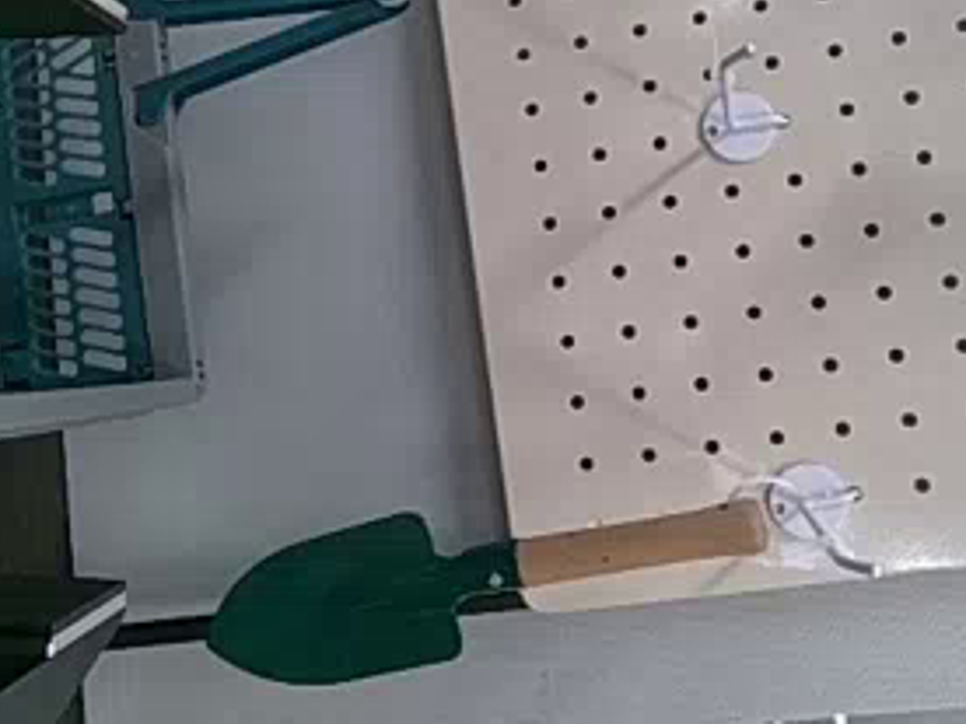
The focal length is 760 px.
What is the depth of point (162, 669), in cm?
40.6
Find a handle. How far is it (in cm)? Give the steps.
Location: (719, 533)
Opposite edges: (519, 561), (765, 525)
Size in the image = √((765 - 519)² + (561 - 525)²) = 249 px
Actual size ≈ 8.9 cm
Distance from the camera = focal length · actual size / size in the image = 760 · 8.9 / 249 = 27.2 cm
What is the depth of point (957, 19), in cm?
34.6
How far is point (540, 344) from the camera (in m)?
0.364
